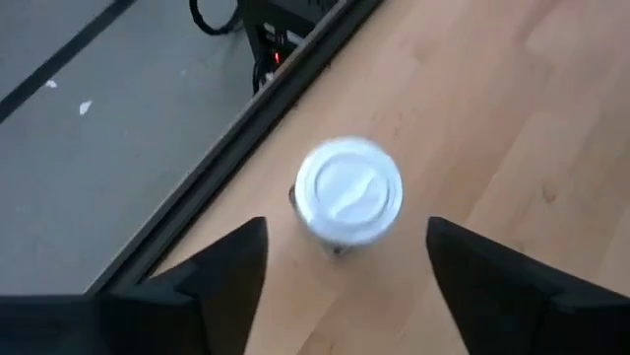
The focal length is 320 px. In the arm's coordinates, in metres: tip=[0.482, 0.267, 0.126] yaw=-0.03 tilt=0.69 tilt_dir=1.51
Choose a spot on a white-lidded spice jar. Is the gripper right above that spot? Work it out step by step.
White-lidded spice jar: at (348, 190)
Spot straight below the gripper: (343, 242)
Gap right in the picture ≈ 0.002 m
Gap up in the picture ≈ 0.021 m
Picture right, in the arm's axes = (cos(yaw), sin(yaw)) = (cos(-0.03), sin(-0.03)) = (1.000, -0.030)
Picture up, in the arm's axes = (-sin(yaw), cos(yaw)) = (0.030, 1.000)
Move = gap right · picture right + gap up · picture up = 0.002 · (1.000, -0.030) + 0.021 · (0.030, 1.000) = (0.003, 0.021) m
Goal = tip + move = (0.482, 0.267) + (0.003, 0.021) = (0.485, 0.288) m
Distance to move = √(0.003² + 0.021²) = 0.021 m
Lined up (within 0.02 m)? 0.021 ≥ 0.02, so no
